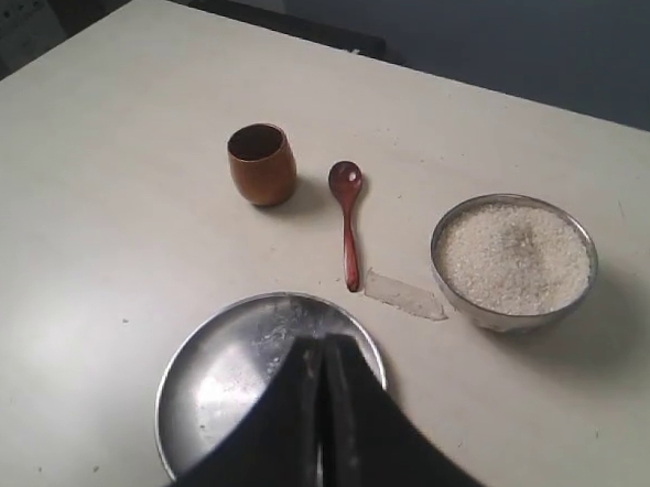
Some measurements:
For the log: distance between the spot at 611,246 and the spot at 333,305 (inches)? ~11.3 in
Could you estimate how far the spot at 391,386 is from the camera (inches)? ~19.0 in
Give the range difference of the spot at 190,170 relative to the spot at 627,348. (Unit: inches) ~8.8 in
